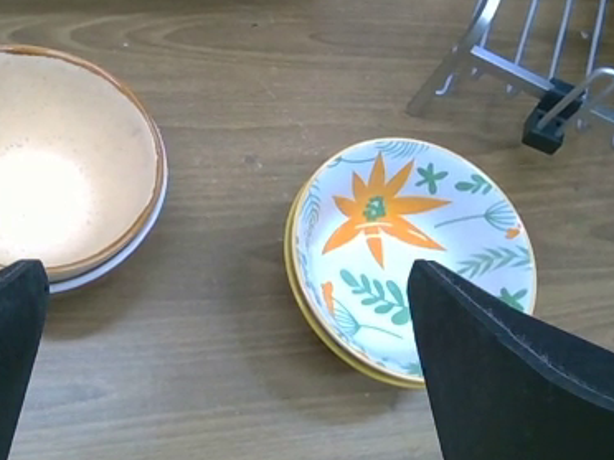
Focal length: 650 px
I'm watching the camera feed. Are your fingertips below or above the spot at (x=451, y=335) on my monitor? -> above
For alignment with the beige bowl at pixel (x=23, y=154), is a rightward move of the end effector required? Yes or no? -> no
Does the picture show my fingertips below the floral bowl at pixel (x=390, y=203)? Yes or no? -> yes
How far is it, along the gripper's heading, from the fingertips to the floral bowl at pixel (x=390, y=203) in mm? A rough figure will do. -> 139
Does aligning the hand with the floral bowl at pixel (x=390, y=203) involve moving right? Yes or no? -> yes
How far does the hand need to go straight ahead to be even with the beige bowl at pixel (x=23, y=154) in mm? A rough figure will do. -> 142
